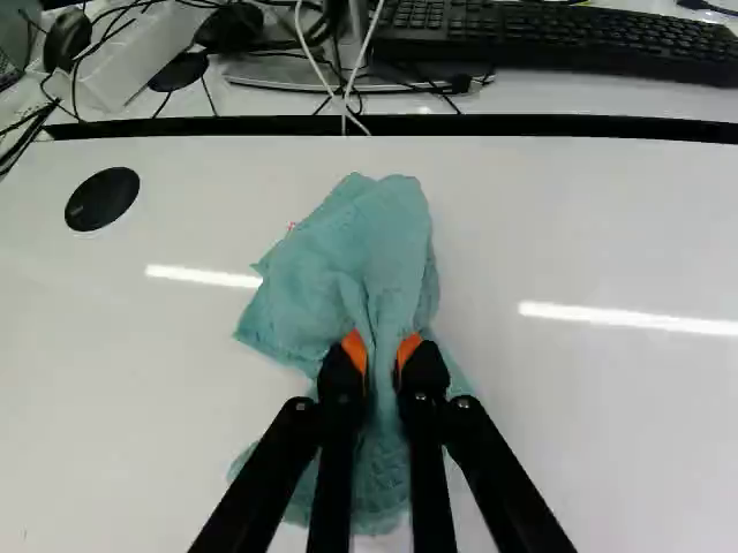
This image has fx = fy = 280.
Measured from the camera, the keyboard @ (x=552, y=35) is 29 centimeters away.
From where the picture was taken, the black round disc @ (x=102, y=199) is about 30 centimeters away.
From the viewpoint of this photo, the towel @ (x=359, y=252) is 16 centimeters away.
